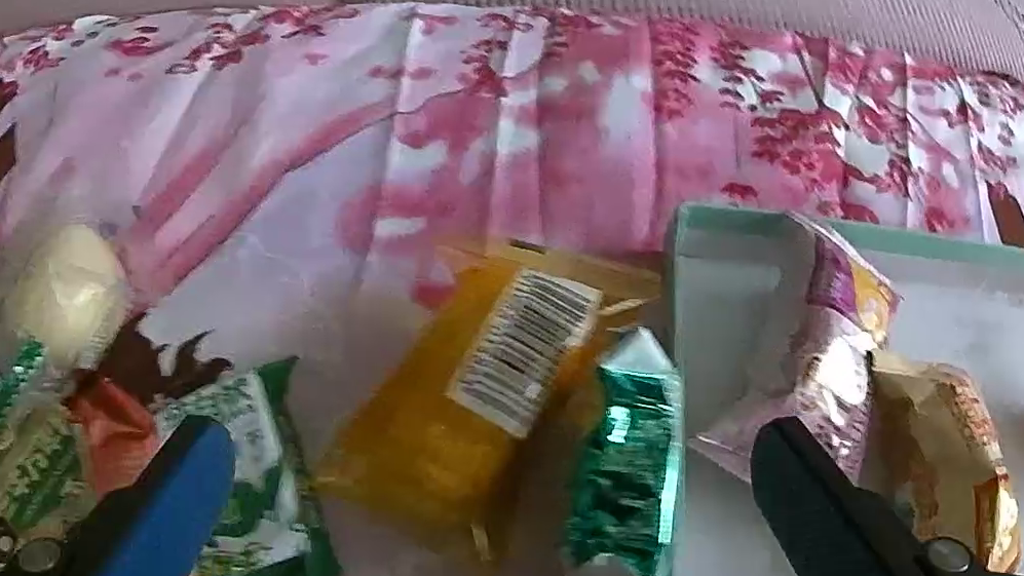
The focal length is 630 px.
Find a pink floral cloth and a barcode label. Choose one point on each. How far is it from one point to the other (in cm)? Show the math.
Pink floral cloth: pixel (276, 170), depth ≈ 26.3 cm
Barcode label: pixel (544, 314), depth ≈ 17.3 cm
Gap in the image plane ≈ 11.9 cm
Depth gap = 26.3 − 17.3 = 9.0 cm
Straight-line distance = √(gap in the image plane² + depth gap²) = √(11.9² + 9.0²) = 14.9 cm
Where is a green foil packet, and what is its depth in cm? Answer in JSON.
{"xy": [624, 490], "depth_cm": 14.3}
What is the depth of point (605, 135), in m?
0.274
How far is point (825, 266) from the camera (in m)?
0.194
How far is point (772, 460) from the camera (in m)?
0.098
